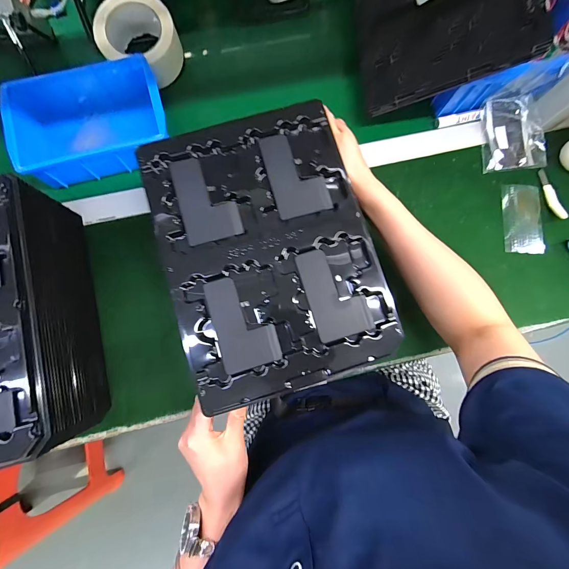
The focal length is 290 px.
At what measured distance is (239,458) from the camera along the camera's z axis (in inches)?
12.86

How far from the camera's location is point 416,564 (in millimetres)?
168

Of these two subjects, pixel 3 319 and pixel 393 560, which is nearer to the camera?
pixel 393 560

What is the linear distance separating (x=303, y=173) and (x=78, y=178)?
33.6 centimetres

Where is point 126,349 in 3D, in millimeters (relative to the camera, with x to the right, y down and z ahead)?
(-227, 93, 425)

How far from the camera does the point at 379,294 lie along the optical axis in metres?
0.307

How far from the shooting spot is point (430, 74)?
404 mm

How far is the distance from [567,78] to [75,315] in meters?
0.731

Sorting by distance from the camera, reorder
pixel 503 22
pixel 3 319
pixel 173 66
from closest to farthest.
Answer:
pixel 3 319, pixel 503 22, pixel 173 66

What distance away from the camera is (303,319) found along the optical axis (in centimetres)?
30.4

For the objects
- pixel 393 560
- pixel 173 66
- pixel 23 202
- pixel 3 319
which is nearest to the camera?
pixel 393 560

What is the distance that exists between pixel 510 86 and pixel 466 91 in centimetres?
6.1

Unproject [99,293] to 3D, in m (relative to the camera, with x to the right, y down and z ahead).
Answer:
(-0.266, 0.013, 0.425)

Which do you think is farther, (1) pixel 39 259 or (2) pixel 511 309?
(2) pixel 511 309

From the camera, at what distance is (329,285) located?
1.023 feet

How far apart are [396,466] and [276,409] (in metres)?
0.275

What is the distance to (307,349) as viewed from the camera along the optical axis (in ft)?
0.986

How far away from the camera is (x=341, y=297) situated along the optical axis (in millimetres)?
310

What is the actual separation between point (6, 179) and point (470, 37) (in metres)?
0.583

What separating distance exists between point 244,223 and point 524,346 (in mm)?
322

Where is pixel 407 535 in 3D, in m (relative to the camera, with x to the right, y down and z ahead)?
(0.076, 0.155, 0.182)

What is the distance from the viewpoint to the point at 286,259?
0.314 meters
